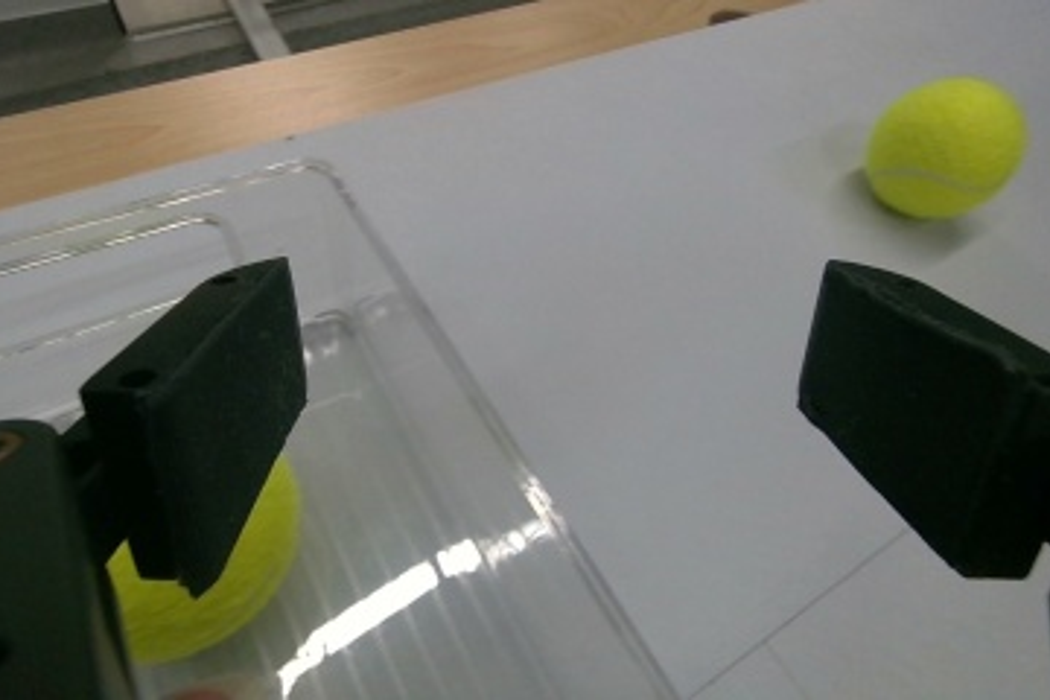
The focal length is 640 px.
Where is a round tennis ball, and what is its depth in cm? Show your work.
Location: (949, 138)
Edges: (916, 89), (974, 206)
Size in pixels = sqrt((974 - 916)^2 + (206 - 89)^2) = 131 px
Real size ≈ 6.3 cm
Distance from the camera = focal length * real size / size in pixels = 640 * 6.3 / 131 = 30.8 cm
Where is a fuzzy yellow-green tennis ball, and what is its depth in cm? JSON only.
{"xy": [176, 622], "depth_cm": 15.5}
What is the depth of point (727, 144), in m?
0.351
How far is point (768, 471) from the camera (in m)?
0.237
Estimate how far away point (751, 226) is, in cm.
31.4
